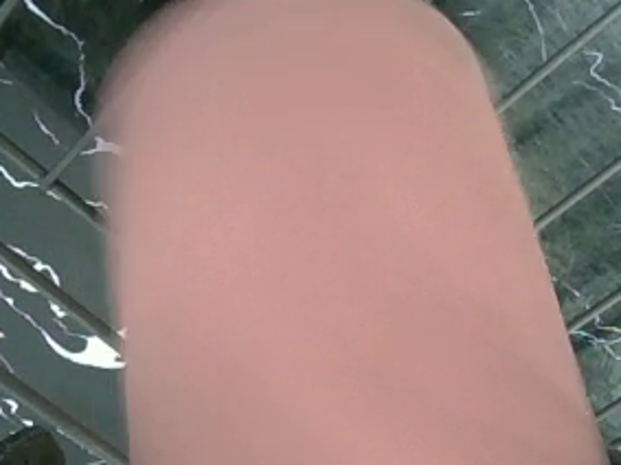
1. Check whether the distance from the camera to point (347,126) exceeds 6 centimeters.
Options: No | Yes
Yes
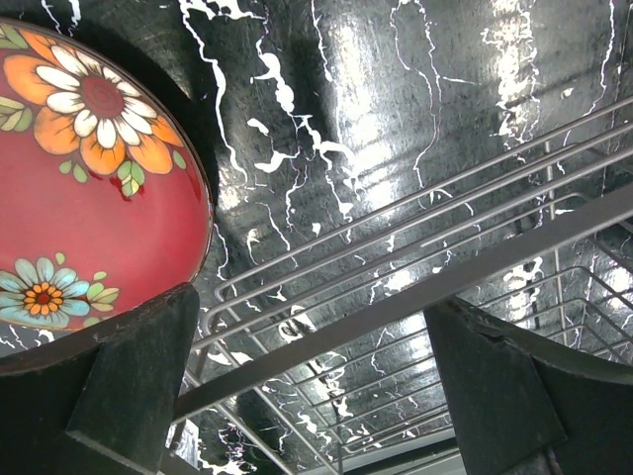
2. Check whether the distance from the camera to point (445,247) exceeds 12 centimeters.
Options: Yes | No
Yes
